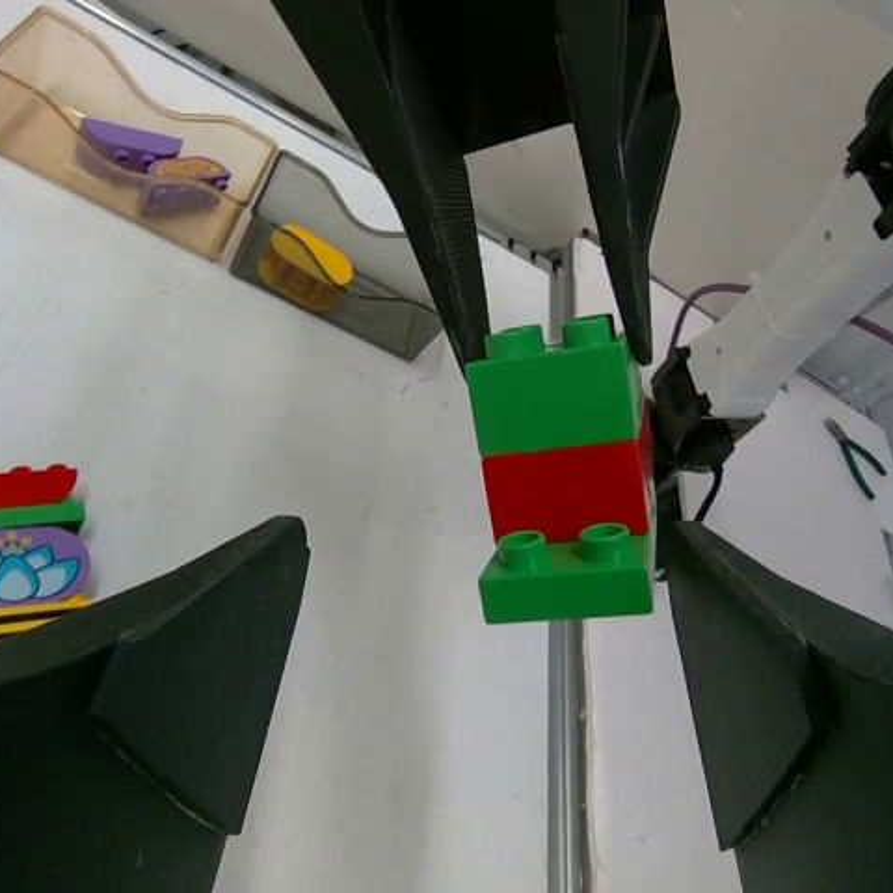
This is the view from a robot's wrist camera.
Would shifting the purple lego located at (x=28, y=566) a little to the left in the picture bring it closer to the green brick located at (x=536, y=395) there?
(A) no
(B) yes
Answer:
A
If a visual-servo error is the purple lego located at (x=28, y=566)'s pixel position minus the green brick located at (x=536, y=395)'s, does the x part of that error point right or left?
(A) right
(B) left
Answer:
B
